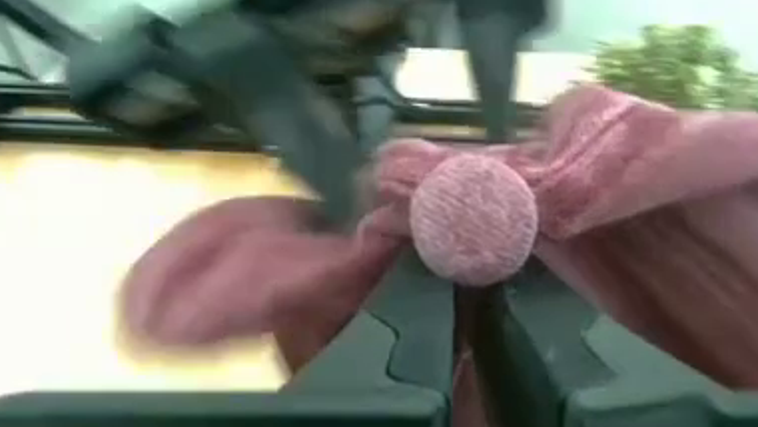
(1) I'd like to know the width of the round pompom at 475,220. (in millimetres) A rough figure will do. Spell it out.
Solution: Seventeen millimetres
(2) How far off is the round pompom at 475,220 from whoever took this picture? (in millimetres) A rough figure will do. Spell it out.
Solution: Eighty-seven millimetres
